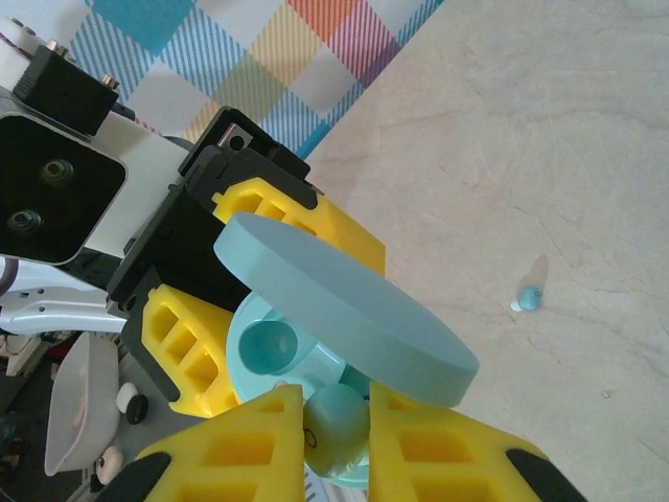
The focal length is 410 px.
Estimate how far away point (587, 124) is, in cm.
39.2
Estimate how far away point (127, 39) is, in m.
0.52
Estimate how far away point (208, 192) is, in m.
0.14
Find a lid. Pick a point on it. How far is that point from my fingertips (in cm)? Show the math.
Where the fingertips would meet: at (336, 407), depth ≈ 9.3 cm
Lid: at (363, 318), depth ≈ 6.2 cm
Forward = object depth - fingertip depth = 6.2 - 9.3 = -3.1 cm
Right of the fingertips ≈ 0.4 cm
Down from the fingertips ≈ -2.5 cm
Distance = √(forward² + right² + down²) = √((-3.1)² + 0.4² + (-2.5)²) = 4.0 cm
